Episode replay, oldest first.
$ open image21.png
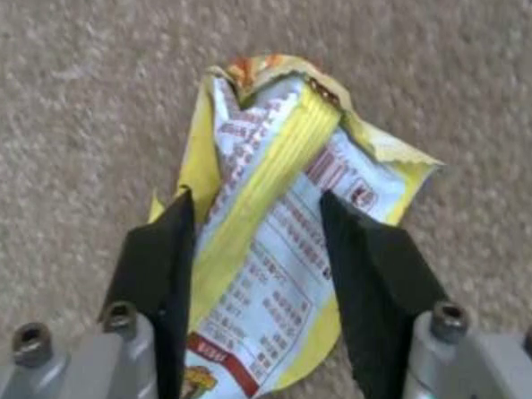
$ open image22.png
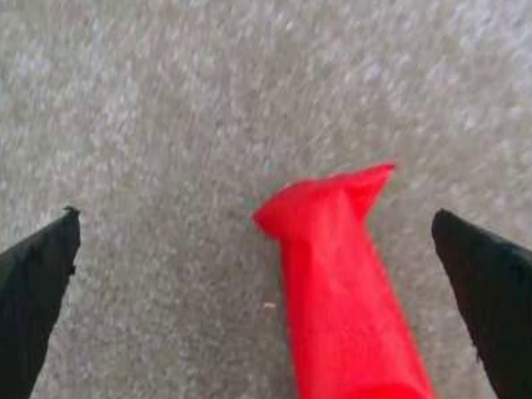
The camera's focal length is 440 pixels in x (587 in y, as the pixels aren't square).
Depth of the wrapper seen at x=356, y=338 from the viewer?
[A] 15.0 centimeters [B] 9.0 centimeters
A

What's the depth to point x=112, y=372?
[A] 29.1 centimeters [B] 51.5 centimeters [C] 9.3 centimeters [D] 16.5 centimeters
D

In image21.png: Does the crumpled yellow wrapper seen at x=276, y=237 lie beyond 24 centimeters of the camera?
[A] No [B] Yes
A

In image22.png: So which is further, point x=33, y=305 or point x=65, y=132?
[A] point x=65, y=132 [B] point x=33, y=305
A

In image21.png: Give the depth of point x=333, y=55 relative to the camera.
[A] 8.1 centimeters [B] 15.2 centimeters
B

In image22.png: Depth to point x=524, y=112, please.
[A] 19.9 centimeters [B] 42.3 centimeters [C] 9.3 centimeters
A

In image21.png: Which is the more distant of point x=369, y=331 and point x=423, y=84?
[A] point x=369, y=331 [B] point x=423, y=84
B

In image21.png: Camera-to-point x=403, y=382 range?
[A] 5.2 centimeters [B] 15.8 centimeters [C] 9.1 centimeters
C

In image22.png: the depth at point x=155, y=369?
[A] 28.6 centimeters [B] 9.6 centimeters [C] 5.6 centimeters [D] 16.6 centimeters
D

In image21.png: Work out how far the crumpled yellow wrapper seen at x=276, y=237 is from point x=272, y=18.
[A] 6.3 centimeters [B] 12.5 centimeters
A

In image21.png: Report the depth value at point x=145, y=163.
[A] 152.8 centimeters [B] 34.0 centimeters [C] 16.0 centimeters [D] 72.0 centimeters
C

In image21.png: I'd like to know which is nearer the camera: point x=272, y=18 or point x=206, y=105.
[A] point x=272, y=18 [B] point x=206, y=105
B

